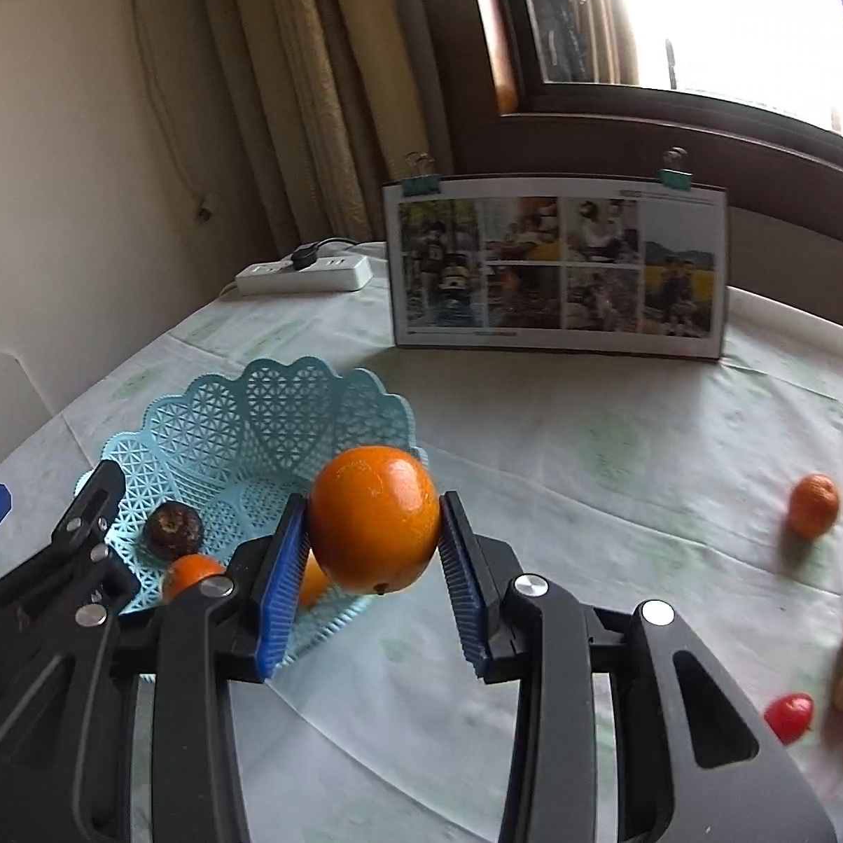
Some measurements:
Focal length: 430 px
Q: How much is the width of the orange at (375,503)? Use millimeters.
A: 34 mm
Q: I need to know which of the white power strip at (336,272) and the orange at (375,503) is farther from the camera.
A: the white power strip
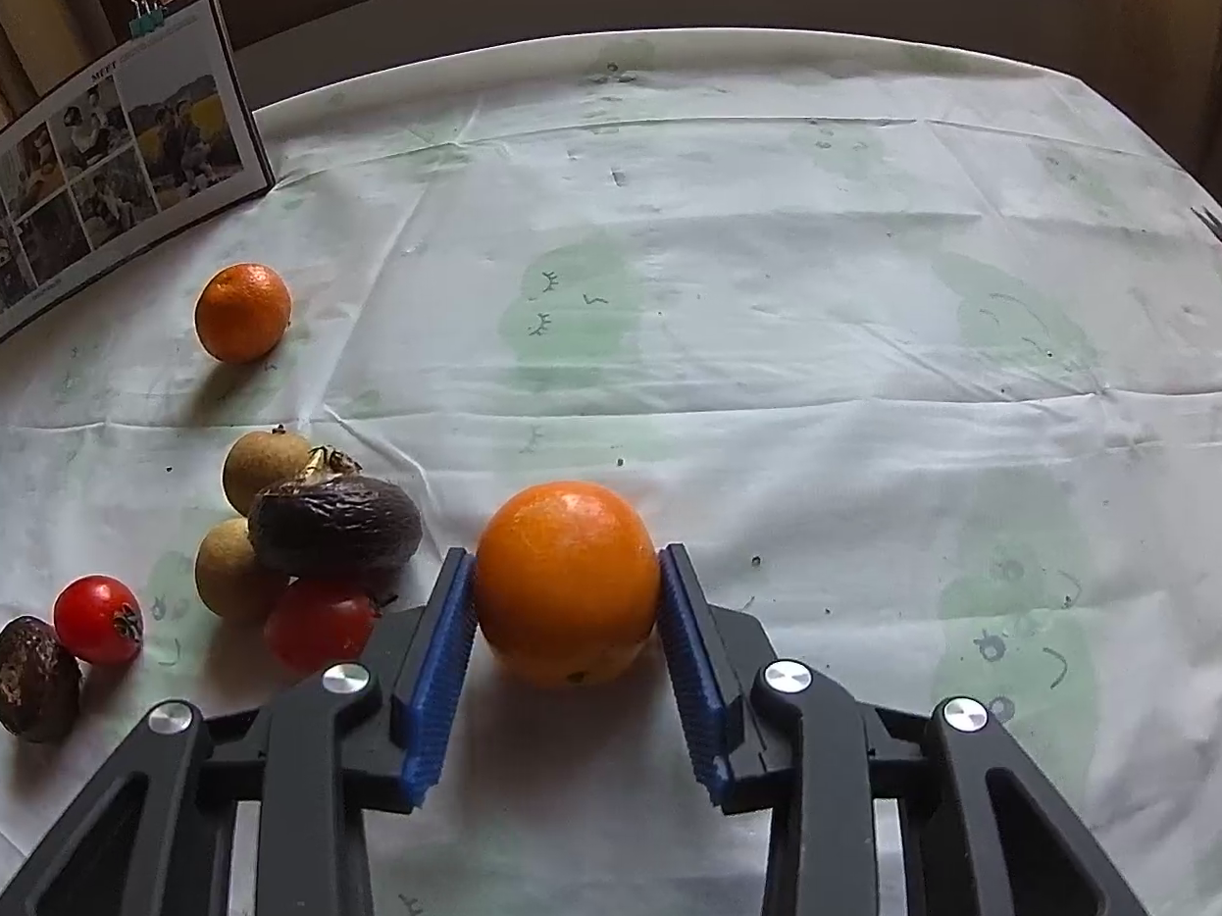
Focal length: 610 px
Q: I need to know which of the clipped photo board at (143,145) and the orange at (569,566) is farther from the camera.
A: the clipped photo board
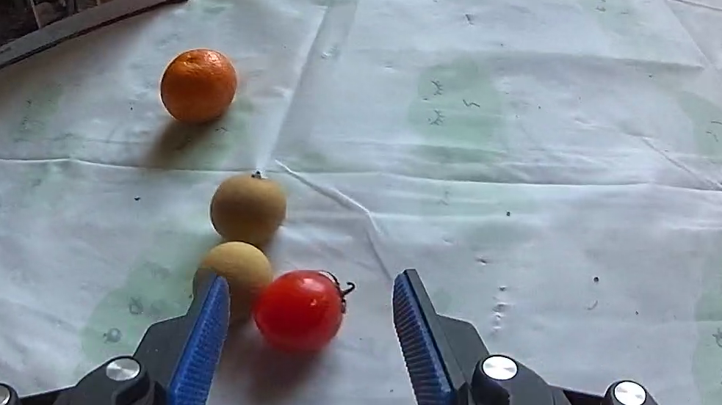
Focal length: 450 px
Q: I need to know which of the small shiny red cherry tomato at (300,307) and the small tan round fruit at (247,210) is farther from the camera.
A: the small tan round fruit
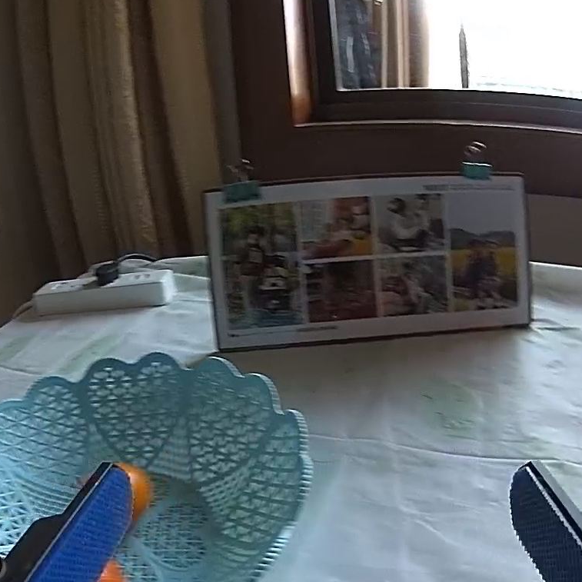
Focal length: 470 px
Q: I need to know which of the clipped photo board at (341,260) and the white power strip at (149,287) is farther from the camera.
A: the white power strip
